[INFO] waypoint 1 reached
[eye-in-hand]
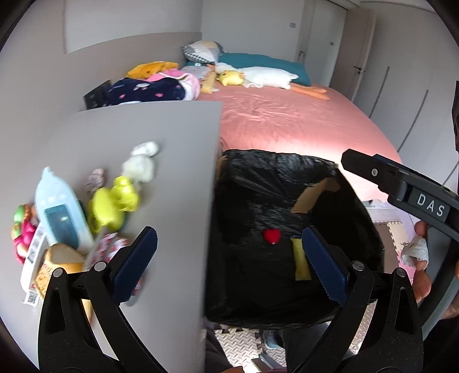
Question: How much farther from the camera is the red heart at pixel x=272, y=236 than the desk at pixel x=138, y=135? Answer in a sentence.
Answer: The red heart at pixel x=272, y=236 is 18.3cm farther back.

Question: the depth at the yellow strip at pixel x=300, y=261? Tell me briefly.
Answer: 42.2cm or so.

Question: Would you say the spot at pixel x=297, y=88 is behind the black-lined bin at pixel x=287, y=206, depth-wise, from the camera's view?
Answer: Yes

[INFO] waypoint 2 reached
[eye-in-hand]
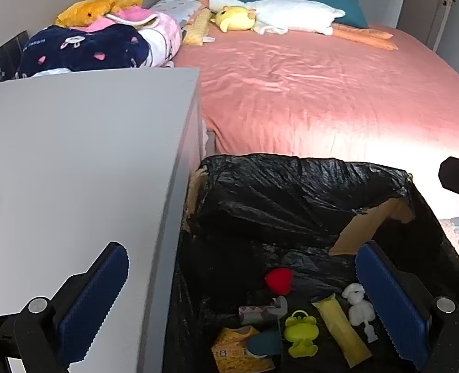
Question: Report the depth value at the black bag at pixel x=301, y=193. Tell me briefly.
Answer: Maybe 38.9cm.

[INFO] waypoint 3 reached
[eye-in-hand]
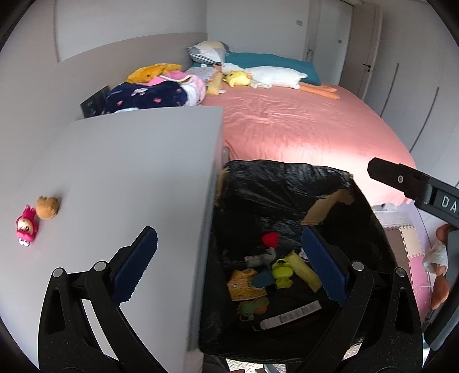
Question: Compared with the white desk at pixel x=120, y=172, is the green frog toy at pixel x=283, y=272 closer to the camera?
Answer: No

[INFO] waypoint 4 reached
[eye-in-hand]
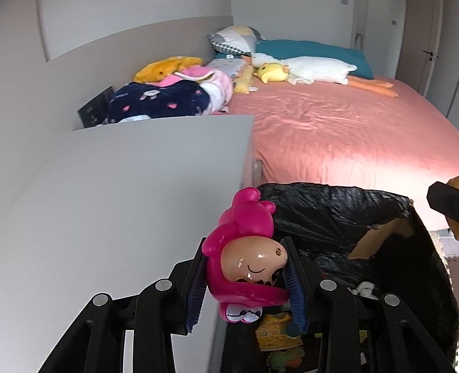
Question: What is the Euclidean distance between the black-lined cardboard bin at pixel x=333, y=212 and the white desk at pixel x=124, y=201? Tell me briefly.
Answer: About 33.9cm, straight-line.

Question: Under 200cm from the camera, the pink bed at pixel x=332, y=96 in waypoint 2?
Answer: Yes

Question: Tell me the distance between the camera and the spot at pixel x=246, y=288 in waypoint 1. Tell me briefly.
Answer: About 37.4cm.

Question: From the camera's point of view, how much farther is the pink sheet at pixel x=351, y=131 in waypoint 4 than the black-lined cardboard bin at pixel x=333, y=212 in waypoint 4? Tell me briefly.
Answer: by 47.5cm

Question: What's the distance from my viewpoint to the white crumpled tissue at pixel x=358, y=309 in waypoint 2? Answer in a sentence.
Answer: The camera is 40.4cm from the white crumpled tissue at pixel x=358, y=309 in waypoint 2.

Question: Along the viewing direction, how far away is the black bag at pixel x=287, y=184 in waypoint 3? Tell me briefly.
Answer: Somewhere near 38.9cm.

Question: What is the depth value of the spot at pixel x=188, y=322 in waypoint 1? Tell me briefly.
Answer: 11.8cm or so.

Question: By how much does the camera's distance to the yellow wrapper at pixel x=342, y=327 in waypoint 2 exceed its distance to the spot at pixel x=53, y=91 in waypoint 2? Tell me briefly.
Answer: Approximately 6.5cm.

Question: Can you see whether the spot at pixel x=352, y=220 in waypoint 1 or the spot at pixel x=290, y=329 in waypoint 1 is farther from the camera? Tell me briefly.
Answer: the spot at pixel x=352, y=220 in waypoint 1

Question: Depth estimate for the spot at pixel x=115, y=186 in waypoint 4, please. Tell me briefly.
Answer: Roughly 27.5cm.

